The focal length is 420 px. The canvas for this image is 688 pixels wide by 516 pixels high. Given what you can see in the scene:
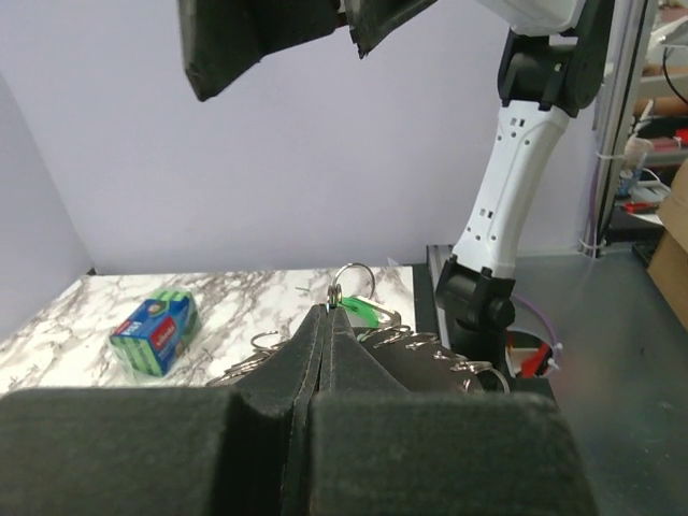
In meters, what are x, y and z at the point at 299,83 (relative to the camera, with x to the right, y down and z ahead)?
(-0.080, -0.302, 0.705)

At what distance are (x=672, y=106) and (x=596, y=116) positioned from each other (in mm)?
713

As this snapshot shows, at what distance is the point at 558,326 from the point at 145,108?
784 mm

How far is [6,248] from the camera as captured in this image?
0.742 m

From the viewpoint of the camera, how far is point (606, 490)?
410 millimetres

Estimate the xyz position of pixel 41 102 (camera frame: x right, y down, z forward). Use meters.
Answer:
(-0.561, -0.294, 0.764)

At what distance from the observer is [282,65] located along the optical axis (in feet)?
2.268

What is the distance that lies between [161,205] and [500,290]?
0.679 meters

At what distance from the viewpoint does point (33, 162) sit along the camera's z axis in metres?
0.796

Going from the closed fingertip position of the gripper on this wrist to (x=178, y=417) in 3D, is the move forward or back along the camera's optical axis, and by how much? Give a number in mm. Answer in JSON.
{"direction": "back", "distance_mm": 117}

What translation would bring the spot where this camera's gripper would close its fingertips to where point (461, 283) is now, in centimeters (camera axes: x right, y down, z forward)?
(14.3, 0.5, 35.2)

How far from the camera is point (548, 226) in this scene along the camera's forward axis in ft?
2.584

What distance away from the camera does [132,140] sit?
78.7 centimetres

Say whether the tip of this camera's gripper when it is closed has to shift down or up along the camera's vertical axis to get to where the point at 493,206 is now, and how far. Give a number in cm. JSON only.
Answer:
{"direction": "up", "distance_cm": 8.2}

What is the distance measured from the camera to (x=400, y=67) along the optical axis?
678mm

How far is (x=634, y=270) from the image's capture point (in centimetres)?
71.3

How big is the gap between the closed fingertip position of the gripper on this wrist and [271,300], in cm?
62.2

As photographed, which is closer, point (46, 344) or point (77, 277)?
point (46, 344)

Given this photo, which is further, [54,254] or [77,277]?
[77,277]

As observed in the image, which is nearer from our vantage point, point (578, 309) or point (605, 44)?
point (605, 44)

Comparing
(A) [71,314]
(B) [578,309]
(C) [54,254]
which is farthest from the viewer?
(C) [54,254]

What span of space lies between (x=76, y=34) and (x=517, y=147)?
0.733 meters

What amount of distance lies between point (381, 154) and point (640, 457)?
567 mm

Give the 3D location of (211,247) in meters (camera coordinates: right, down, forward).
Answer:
(-0.286, -0.032, 0.887)

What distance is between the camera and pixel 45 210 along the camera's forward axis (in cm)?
82.3

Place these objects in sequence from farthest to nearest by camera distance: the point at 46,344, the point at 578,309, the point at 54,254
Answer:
1. the point at 54,254
2. the point at 46,344
3. the point at 578,309

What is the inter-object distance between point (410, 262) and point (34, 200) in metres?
0.741
